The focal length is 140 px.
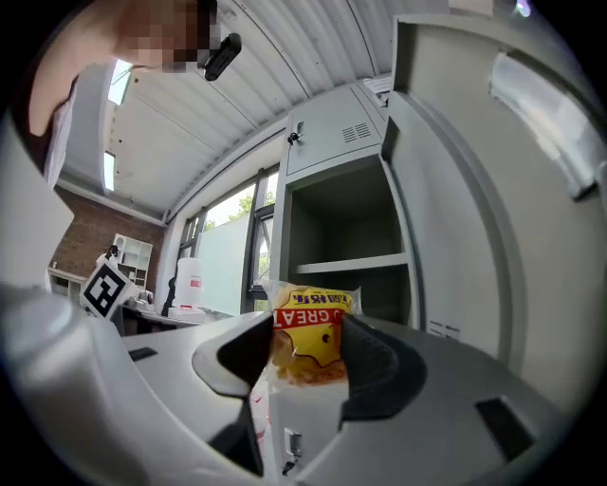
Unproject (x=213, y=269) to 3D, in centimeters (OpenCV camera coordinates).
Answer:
(-129.7, 36.0, 176.8)

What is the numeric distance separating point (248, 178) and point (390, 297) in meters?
2.149

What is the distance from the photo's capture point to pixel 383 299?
52.0cm

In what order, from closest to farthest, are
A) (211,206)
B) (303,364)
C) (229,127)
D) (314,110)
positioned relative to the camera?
1. (303,364)
2. (314,110)
3. (229,127)
4. (211,206)

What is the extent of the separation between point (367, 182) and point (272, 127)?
1525mm

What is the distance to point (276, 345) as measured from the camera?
84 millimetres

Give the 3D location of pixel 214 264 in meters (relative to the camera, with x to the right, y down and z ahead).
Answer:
(-1.285, 0.294, 1.780)

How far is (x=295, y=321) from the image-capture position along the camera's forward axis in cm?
9.1

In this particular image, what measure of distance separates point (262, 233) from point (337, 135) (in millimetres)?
1298

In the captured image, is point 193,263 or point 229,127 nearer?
point 193,263

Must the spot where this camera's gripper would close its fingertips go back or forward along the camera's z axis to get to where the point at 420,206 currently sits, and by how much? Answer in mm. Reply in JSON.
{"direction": "forward", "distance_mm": 61}

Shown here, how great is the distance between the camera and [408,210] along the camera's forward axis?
207 millimetres

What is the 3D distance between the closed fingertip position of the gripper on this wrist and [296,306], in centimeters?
1.3

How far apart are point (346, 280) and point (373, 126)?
571mm

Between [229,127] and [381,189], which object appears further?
[229,127]

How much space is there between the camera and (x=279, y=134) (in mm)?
1323

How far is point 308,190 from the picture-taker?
1.248 ft

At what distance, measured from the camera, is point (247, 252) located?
1.377m

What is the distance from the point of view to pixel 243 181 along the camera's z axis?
1.928 m

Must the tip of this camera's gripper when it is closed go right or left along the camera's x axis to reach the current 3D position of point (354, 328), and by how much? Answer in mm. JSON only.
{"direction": "right", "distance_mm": 36}

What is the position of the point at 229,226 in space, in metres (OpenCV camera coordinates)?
(-1.073, -0.231, 1.815)

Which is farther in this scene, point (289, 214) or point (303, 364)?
point (289, 214)

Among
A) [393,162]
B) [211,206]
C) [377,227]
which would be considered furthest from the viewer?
[211,206]

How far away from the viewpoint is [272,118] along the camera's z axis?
52.27 inches

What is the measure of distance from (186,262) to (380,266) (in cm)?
149.7

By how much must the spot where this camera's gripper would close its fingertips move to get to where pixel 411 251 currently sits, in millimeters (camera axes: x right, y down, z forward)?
(165, -41, 84)

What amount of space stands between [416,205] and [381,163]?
16.0 centimetres
